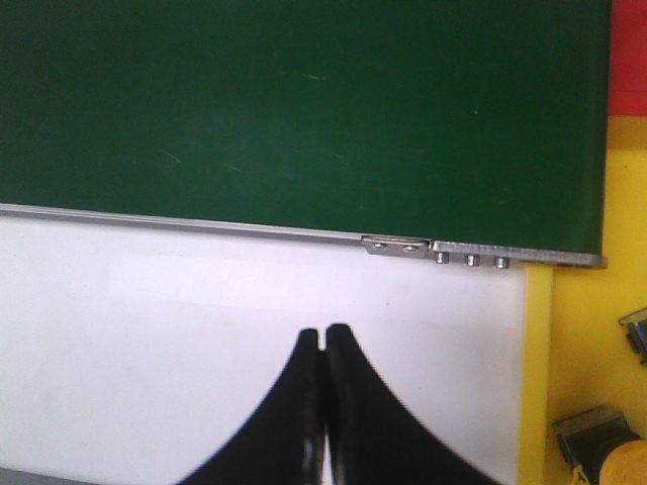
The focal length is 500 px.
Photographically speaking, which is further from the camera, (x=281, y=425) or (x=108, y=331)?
(x=108, y=331)

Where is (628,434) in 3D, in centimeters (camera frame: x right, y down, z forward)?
(14.9, 9.9, 24.2)

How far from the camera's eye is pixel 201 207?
0.26 metres

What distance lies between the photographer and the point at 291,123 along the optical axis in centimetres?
25.8

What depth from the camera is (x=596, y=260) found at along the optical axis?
23.0 centimetres

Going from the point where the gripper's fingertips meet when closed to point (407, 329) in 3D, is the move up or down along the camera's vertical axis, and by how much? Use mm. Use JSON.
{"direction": "down", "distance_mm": 29}

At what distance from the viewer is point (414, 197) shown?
24.4 centimetres

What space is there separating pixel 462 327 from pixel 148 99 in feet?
0.73

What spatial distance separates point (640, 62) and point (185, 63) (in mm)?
265

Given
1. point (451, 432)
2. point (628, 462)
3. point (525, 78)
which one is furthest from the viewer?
point (451, 432)

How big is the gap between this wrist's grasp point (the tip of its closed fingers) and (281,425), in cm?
4.4

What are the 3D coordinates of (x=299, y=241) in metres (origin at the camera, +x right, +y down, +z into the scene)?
(-0.013, 0.007, 0.321)

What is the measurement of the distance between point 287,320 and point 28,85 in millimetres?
202

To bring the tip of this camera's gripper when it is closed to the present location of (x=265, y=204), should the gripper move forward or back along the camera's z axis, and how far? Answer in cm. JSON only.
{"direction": "forward", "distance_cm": 13.7}

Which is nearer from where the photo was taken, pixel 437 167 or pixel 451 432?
pixel 437 167

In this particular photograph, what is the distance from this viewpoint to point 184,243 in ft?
1.09

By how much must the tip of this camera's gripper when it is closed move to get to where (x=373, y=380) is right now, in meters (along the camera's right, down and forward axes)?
(0.006, -0.006, -0.029)

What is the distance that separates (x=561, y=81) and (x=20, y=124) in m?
0.29

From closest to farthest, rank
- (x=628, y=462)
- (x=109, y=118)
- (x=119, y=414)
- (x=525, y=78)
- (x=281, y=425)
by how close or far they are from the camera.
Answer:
(x=281, y=425)
(x=628, y=462)
(x=525, y=78)
(x=109, y=118)
(x=119, y=414)

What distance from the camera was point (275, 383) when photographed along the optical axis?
88 millimetres

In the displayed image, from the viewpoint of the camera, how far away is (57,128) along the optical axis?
0.28 m

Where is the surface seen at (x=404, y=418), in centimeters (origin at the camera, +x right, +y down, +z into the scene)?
(1.3, 2.8, 7.6)

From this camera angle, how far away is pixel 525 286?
271 millimetres

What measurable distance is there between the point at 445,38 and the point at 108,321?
0.883 ft

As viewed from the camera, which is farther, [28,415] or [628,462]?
[28,415]

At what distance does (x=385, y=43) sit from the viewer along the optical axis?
256 millimetres

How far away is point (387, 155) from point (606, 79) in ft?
0.36
